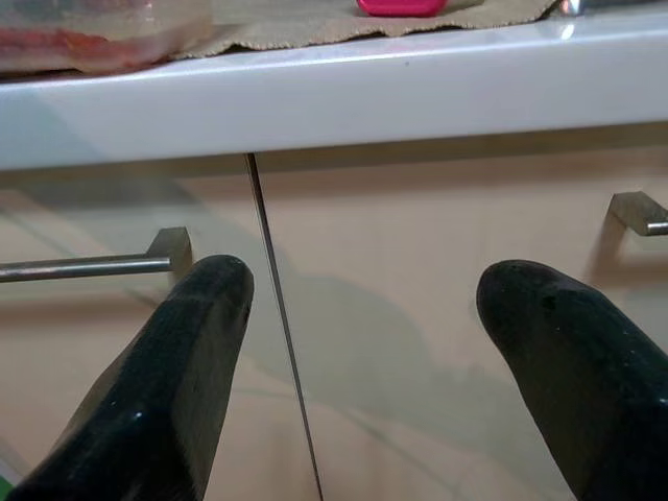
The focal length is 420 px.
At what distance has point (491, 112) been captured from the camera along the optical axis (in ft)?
0.585

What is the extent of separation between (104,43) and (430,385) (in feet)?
0.950

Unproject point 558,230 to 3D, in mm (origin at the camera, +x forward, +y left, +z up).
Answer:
(230, -124, 9)

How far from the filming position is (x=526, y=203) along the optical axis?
0.220 meters

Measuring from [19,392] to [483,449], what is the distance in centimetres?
38.5

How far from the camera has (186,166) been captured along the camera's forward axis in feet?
0.689

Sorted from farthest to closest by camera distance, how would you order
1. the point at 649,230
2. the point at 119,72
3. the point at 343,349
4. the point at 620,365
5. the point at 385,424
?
the point at 385,424 → the point at 343,349 → the point at 649,230 → the point at 119,72 → the point at 620,365

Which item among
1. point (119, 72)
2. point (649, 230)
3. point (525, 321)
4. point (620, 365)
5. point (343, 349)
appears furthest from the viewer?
point (343, 349)

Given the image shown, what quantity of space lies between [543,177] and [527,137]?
1.04 inches

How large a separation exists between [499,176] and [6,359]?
1.150 feet

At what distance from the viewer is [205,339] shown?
7.0 cm

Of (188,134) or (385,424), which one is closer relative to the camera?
(188,134)

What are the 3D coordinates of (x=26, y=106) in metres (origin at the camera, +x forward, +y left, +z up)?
(0.178, 0.132, 0.060)

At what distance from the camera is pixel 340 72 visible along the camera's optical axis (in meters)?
0.173

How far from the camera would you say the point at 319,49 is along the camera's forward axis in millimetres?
185

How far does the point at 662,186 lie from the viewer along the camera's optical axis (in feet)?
0.696

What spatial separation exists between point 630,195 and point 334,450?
30.3 centimetres

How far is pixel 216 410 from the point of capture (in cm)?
7.6

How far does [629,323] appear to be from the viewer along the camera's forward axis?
2.76 inches

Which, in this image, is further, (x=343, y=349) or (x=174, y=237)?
(x=343, y=349)

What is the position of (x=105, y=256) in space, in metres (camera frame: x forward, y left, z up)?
(0.242, 0.132, -0.005)

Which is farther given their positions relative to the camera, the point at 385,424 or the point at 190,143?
the point at 385,424

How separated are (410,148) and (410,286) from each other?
0.302 ft
